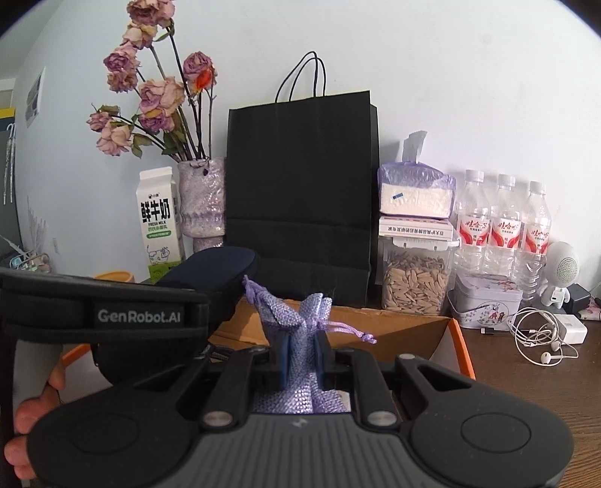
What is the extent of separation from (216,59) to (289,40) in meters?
0.180

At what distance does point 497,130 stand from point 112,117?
77.8cm

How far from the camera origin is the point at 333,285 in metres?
0.434

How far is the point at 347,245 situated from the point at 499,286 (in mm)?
243

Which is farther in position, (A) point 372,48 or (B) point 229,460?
(A) point 372,48

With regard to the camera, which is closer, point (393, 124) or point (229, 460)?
point (229, 460)

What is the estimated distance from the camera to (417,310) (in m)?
0.391

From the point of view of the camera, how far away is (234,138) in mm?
425

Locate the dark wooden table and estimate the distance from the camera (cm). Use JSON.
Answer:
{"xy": [526, 379], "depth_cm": 23.0}

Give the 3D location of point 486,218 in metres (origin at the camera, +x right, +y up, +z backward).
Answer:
(0.301, 0.086, -0.375)

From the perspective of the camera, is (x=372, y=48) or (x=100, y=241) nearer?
(x=372, y=48)

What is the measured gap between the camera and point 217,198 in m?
0.477

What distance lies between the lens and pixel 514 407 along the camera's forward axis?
0.157 ft

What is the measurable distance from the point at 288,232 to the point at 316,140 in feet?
0.493

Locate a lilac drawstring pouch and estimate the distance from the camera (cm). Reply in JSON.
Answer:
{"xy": [289, 319], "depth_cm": 15.7}

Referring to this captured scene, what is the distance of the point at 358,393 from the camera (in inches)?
2.62

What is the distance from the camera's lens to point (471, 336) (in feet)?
1.083

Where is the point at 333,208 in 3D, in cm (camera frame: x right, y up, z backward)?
(4.7, 9.1, -39.7)

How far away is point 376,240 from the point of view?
0.401 metres
